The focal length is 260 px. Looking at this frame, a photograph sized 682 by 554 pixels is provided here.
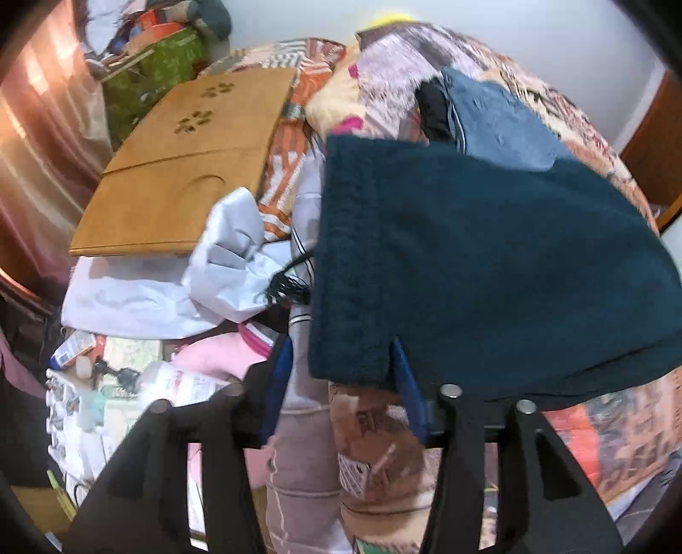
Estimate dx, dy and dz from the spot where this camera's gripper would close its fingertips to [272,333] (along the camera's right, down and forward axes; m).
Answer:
(-0.073, 0.026, 0.134)

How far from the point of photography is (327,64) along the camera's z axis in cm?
57.2

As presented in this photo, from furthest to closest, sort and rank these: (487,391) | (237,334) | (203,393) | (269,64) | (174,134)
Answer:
(269,64) > (174,134) > (237,334) > (203,393) > (487,391)

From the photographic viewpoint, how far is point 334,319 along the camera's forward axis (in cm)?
12.2

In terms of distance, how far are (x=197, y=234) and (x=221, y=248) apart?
6.5 cm

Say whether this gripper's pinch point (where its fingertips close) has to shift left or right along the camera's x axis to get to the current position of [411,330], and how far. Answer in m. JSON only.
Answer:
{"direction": "right", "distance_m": 0.036}

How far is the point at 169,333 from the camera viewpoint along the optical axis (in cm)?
29.2

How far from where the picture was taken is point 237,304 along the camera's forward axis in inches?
9.50

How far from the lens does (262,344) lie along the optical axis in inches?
9.90

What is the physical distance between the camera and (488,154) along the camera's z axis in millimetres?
255

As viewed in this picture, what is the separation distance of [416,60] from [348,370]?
596 millimetres

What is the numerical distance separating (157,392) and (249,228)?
19.5 centimetres

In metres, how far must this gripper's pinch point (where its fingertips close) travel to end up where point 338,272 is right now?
0.04

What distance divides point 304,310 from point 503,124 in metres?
0.38

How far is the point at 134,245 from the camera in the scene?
24.8cm

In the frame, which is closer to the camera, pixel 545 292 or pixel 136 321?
pixel 545 292

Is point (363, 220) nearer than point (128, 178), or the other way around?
point (363, 220)

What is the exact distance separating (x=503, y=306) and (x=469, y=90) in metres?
0.38

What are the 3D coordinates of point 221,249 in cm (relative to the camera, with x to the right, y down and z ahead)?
(-11.0, -2.5, 22.1)

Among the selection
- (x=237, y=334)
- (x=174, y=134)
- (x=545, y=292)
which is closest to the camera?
(x=545, y=292)

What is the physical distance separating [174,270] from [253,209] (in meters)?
0.16

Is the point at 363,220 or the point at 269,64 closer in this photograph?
the point at 363,220

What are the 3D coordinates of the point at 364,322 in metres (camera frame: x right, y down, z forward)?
(0.011, 0.022, 0.124)

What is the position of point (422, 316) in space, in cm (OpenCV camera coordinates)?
(4.3, 2.2, 13.3)

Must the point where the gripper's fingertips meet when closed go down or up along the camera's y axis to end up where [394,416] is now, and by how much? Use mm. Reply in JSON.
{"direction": "down", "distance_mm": 49}

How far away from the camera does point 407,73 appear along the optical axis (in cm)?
38.0

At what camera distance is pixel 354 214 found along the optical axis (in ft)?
0.48
